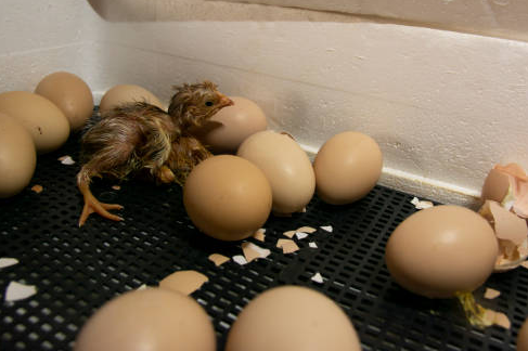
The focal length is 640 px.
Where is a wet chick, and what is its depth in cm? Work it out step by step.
Pixel: (146, 142)
Opposite edges: (78, 186), (222, 94)
Size in the image = √((222 - 78)² + (186 - 94)²) = 171 px
Physical size ≈ 10.1 cm
Distance = focal length × physical size / size in the image = 640 × 10.1 / 171 = 37.8 cm
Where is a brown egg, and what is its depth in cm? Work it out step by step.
Pixel: (441, 251)
Opposite edges: (386, 260), (497, 243)
Size in the image = √((497 - 386)² + (260 - 243)²) = 112 px
Physical size ≈ 5.1 cm
Distance = focal length × physical size / size in the image = 640 × 5.1 / 112 = 29.1 cm
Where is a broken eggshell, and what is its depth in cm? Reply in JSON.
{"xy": [522, 195], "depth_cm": 35.3}
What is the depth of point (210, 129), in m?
0.405
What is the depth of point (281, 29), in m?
0.408
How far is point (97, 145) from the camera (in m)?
0.369
